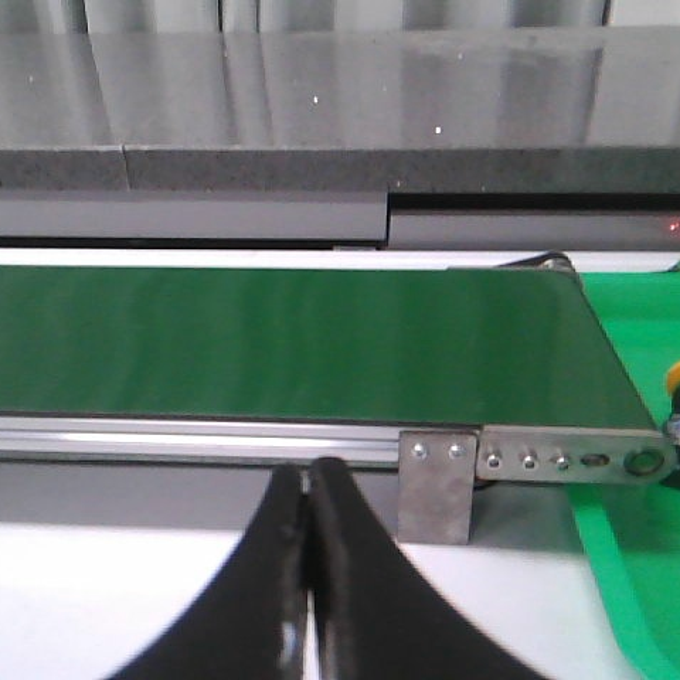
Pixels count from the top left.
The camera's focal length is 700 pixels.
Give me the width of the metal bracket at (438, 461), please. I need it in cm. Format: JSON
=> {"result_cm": 3.2}
